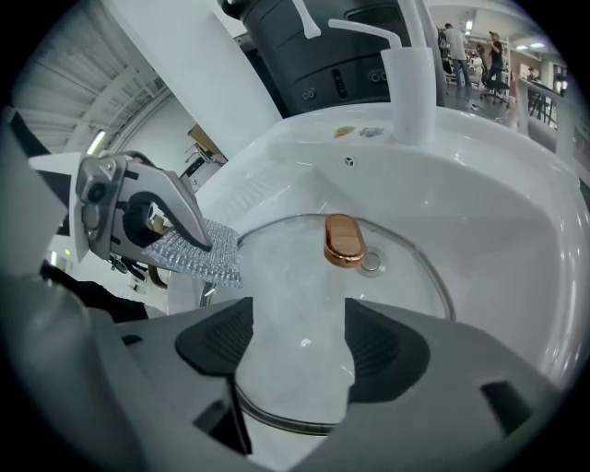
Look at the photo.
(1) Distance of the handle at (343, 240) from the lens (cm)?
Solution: 12.1 centimeters
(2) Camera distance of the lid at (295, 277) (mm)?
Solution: 263 millimeters
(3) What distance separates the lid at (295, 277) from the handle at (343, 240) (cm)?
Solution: 17.0 centimeters
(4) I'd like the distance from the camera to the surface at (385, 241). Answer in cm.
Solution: 24.3 centimeters
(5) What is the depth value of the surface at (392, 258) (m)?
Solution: 0.226 meters
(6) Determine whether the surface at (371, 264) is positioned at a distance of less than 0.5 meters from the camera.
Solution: yes
